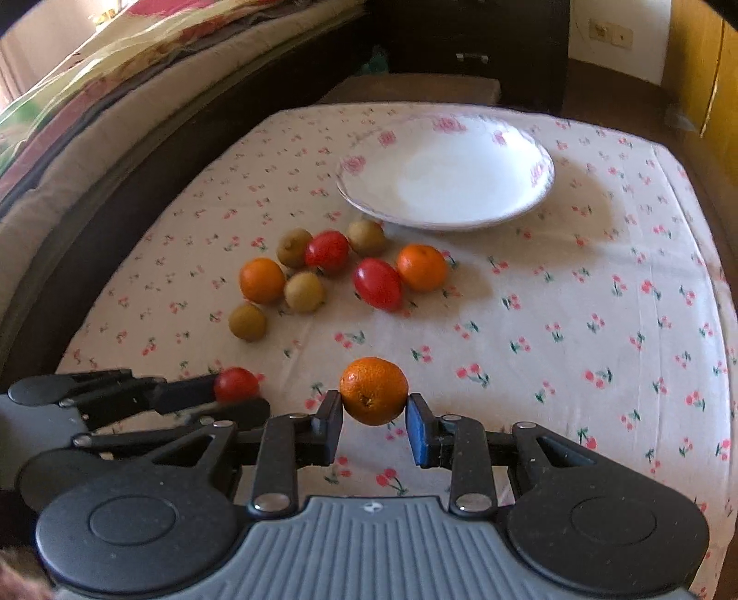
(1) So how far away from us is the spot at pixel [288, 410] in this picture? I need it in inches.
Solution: Estimated at 8 in.
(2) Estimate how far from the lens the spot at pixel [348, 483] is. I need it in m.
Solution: Its depth is about 0.17 m.
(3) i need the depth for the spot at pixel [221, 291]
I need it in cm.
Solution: About 26 cm.
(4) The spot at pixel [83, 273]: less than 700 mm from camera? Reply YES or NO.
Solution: YES
